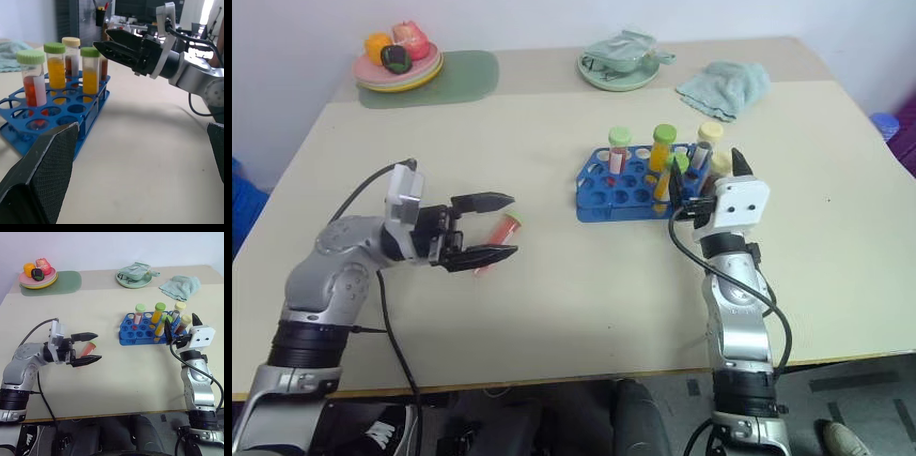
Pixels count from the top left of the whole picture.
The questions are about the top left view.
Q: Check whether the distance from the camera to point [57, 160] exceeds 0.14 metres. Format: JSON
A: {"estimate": false}
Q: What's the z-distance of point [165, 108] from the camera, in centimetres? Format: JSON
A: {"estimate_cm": 40.0}
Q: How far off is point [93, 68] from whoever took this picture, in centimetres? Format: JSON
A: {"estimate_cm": 30.7}
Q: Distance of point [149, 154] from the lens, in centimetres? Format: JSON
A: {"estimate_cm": 26.8}
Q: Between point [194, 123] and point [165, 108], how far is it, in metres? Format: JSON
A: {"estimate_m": 0.072}
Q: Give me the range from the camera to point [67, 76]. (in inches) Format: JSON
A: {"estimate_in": 15.4}
